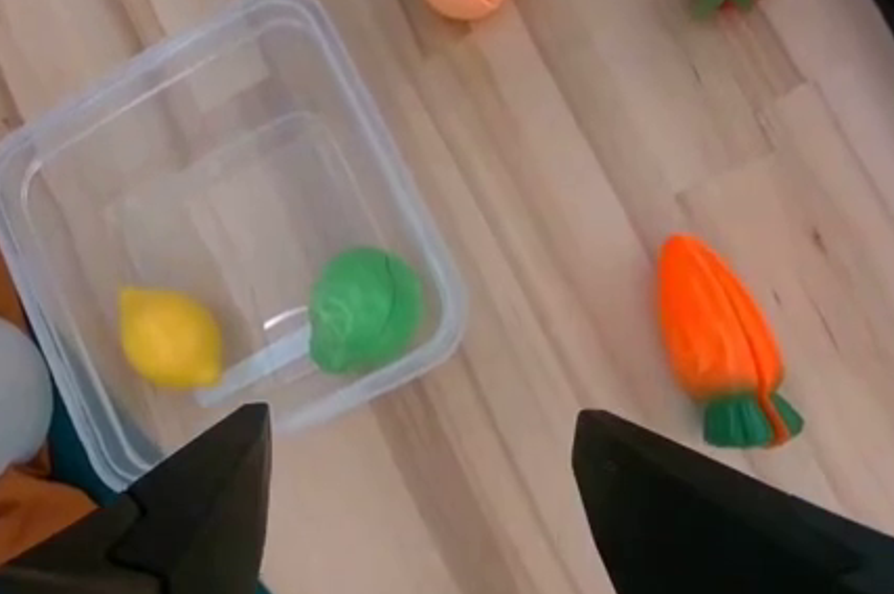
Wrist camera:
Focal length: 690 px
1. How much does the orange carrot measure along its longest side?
9.3 cm.
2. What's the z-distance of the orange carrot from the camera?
27.1 cm.
